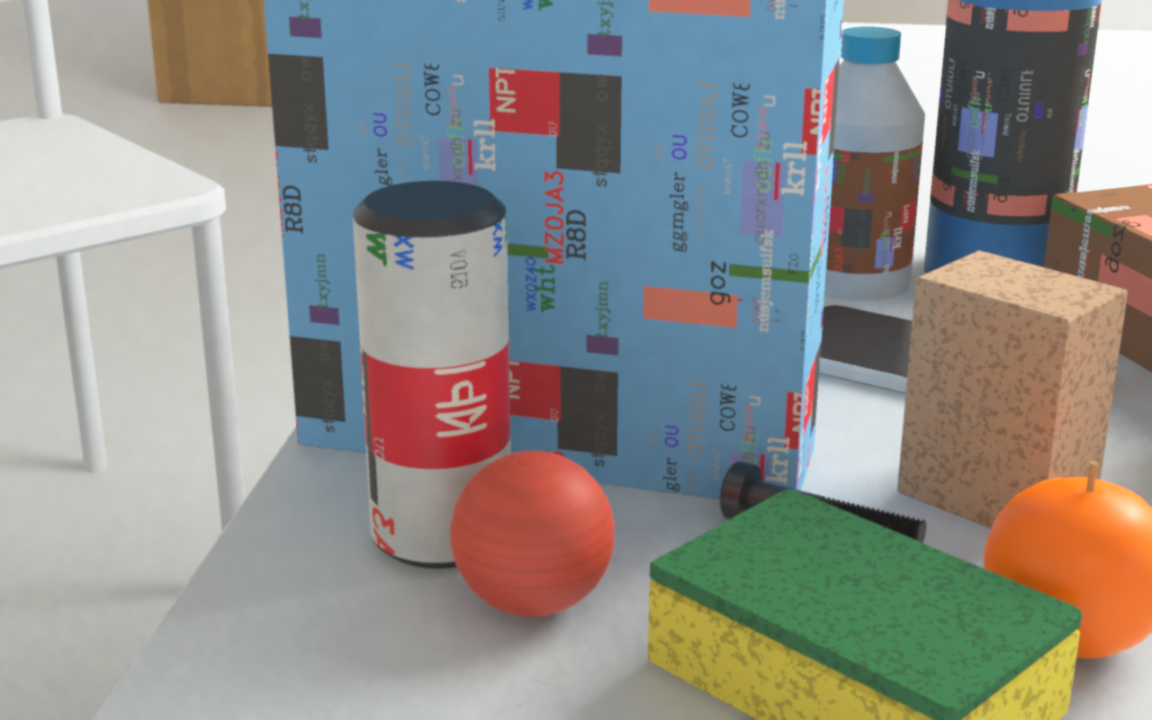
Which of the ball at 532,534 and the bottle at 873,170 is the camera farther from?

the bottle

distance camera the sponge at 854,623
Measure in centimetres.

48.1 centimetres

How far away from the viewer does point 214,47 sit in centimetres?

372.0 centimetres

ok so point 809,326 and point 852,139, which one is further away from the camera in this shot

point 852,139

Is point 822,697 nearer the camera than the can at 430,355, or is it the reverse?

point 822,697

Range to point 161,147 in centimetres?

344.0 centimetres

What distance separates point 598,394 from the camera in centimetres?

63.0 centimetres

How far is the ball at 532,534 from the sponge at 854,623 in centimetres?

10.9 centimetres

